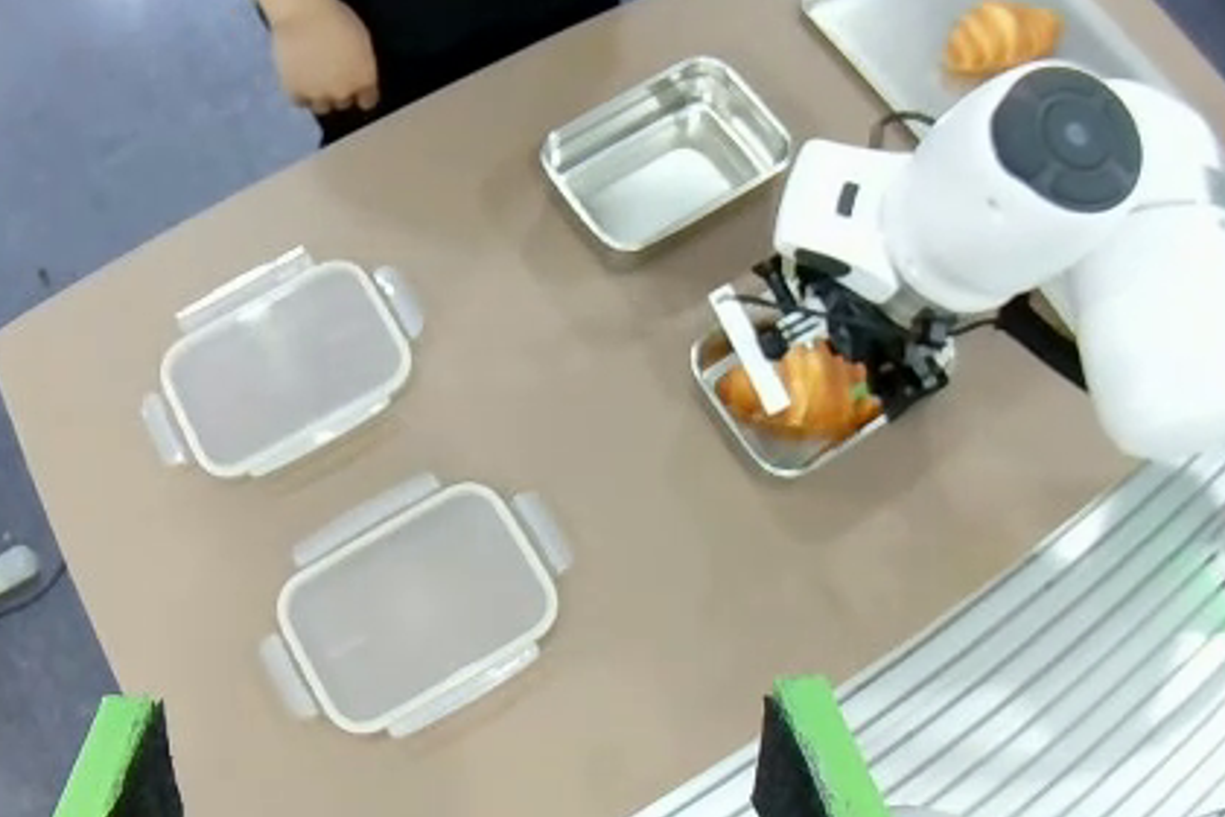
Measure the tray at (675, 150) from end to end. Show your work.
Actual size ≈ 18.5 cm
Edges: (571, 209), (762, 102)
Apparent size = √((762 - 571)² + (209 - 102)²) = 219 px
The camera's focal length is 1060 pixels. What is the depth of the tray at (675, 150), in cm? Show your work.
Depth = focal length · actual size / apparent size = 1060 · 18.5 / 219 = 89.5 cm
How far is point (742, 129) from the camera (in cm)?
86.0
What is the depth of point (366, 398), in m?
0.81
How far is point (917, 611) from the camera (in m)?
0.73
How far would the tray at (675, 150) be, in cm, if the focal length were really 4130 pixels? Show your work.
Depth = focal length · actual size / apparent size = 4130 · 18.5 / 219 = 348.9 cm
